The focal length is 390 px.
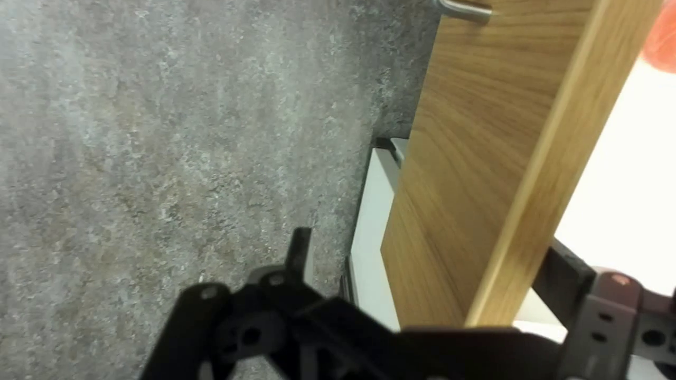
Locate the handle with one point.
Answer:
(467, 9)

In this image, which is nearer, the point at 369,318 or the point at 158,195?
the point at 369,318

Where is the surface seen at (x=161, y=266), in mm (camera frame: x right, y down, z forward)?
(-515, 220, 1124)

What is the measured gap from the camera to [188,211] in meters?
1.060

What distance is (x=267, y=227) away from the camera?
1081mm

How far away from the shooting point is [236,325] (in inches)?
4.33

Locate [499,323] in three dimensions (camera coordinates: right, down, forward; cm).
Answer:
(6.1, 5.0, 14.7)

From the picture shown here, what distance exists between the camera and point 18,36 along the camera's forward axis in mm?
887

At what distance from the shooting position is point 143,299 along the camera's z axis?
116.7cm

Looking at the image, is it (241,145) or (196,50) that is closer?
(196,50)

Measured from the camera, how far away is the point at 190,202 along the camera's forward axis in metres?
1.051

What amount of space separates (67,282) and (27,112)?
49.8cm

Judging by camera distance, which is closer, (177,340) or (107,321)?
(177,340)

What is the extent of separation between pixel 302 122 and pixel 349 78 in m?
0.157

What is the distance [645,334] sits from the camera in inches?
4.47

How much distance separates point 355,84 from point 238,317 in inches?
34.47

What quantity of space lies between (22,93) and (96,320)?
2.259ft

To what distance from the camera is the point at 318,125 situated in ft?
3.188
